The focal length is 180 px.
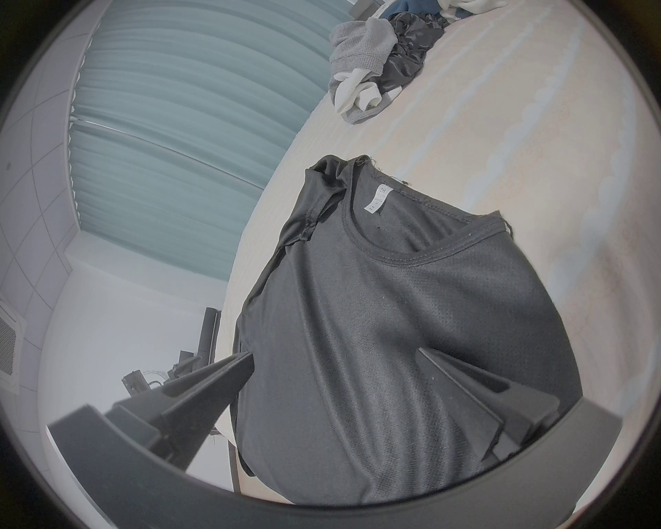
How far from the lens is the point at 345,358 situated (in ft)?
0.457

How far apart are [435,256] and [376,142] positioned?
0.617 ft

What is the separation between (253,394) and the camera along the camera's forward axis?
270 millimetres

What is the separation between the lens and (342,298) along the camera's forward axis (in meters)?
0.170

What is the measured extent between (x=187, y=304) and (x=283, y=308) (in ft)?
8.573

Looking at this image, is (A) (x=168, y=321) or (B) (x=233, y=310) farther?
(A) (x=168, y=321)

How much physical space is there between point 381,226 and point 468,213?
7.5 centimetres

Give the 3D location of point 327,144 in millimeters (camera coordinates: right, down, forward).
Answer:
(-5, -273, 360)

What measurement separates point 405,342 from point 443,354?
1.33 inches

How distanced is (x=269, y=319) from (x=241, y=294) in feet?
1.250

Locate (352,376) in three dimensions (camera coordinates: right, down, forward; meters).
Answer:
(0.018, 0.088, 0.127)

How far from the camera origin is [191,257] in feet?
6.585

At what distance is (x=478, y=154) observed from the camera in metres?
0.094

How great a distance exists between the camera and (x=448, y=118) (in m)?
0.120

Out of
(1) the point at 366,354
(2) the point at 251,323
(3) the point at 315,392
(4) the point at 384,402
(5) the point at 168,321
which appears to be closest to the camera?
(4) the point at 384,402

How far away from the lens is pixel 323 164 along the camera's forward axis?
9.85 inches

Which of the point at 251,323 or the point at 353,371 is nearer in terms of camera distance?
the point at 353,371

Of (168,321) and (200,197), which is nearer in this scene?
(200,197)

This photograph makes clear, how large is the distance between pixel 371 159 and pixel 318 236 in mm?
123

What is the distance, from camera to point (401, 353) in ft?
0.341

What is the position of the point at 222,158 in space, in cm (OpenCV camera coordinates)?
(-91.6, -90.5, 124.7)

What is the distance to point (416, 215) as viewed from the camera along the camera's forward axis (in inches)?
5.06

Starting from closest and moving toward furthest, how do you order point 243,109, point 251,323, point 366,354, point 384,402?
point 384,402, point 366,354, point 251,323, point 243,109
